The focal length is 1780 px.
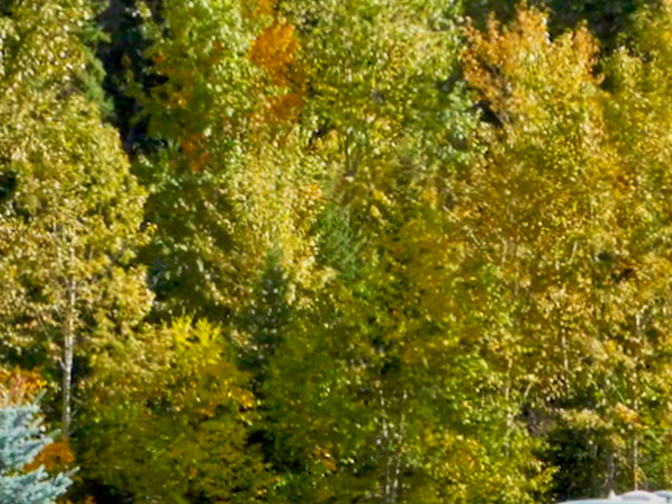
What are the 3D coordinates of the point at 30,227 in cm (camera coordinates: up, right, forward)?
(40, -501, 2920)

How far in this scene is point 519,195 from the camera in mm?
38236

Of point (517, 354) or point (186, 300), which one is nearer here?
point (517, 354)

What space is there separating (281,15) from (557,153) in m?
23.3

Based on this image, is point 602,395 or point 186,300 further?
point 186,300

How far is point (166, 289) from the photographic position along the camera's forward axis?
160ft

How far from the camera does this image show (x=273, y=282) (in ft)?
130

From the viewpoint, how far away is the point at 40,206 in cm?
3407

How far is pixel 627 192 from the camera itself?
37377mm

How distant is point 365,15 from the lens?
53011 millimetres

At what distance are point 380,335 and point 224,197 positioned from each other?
12078 millimetres

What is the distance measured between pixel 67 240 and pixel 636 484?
42.3 feet

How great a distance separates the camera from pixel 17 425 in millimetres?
28205

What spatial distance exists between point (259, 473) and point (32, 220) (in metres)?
8.35

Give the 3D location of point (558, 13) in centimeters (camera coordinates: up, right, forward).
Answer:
(834, 776, 6343)

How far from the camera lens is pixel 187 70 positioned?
2147 inches

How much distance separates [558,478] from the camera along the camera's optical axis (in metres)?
42.1

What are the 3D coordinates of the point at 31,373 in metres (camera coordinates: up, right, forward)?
(-2.73, -6.85, 39.87)

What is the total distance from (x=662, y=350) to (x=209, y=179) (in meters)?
15.6

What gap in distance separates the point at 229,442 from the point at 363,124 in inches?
689

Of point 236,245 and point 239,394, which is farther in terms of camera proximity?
point 236,245
